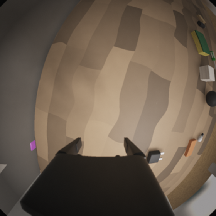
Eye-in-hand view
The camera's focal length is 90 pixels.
**Question:** How deep is the ball at <209, 99> relative to the fingertips, in the gripper's pointing direction?
Options: 0.036 m | 0.051 m
**Answer:** 0.051 m

**Question:** 0.2 m forward along the gripper axis — would that still leave it short of the block at <190, 147>?
Options: No | Yes
**Answer:** No

**Question:** left or right of the jaws: the charger at <154, 156>
Options: right | left
**Answer:** right

**Question:** In this wrist-cam shot, is the bulb at <200, 137> on the left or the right side of the fingers?
Options: right | left
**Answer:** right

**Question:** Which horizontal and vertical shift centers the end effector on the block at <190, 147>?
Options: left by 0.299 m, up by 0.102 m | right by 0.299 m, down by 0.102 m | right by 0.299 m, up by 0.102 m | left by 0.299 m, down by 0.102 m
**Answer:** right by 0.299 m, down by 0.102 m

**Question:** Give the two-axis move, ignoring depth, that centers the gripper on the ball at <209, 99>.
Options: right by 0.341 m, up by 0.072 m | left by 0.341 m, up by 0.072 m | right by 0.341 m, down by 0.072 m | left by 0.341 m, down by 0.072 m
**Answer:** right by 0.341 m, up by 0.072 m

**Question:** how far ahead of the gripper tips is the charger at <154, 156> along its axis
Options: 0.072 m | 0.042 m | 0.025 m
**Answer:** 0.072 m

**Question:** How far up or down in the gripper frame must the TCP shift to be aligned with the charger at <154, 156>?
Options: down by 0.100 m | up by 0.100 m
**Answer:** down by 0.100 m

